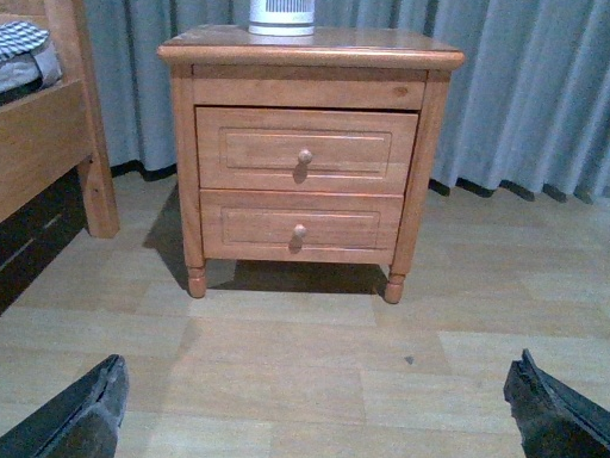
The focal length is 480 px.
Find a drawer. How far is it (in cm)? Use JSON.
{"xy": [253, 149], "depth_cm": 80.1}
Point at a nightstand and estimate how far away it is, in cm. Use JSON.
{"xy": [305, 135], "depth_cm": 78.8}
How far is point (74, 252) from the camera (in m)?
1.139
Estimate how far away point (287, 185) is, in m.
0.833
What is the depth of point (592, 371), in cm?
81.2
